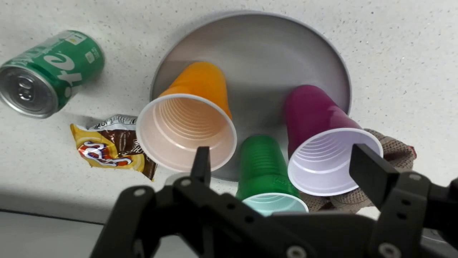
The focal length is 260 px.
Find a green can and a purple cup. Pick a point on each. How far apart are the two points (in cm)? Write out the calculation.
Green can: at (45, 74), depth: about 22.7 cm
Purple cup: at (323, 132), depth: about 23.7 cm
Offset in the image plane: about 25.0 cm
Depth offset = 23.7 - 22.7 = 1.0 cm
Distance = sqrt(offset in the image plane^2 + depth offset^2) = sqrt(25.0^2 + 1.0^2) = 25.0 cm
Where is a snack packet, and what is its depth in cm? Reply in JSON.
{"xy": [108, 148], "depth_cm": 36.7}
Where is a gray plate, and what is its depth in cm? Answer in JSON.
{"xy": [272, 56], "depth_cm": 31.5}
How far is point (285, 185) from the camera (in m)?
0.301
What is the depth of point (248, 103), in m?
0.356
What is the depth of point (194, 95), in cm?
21.0
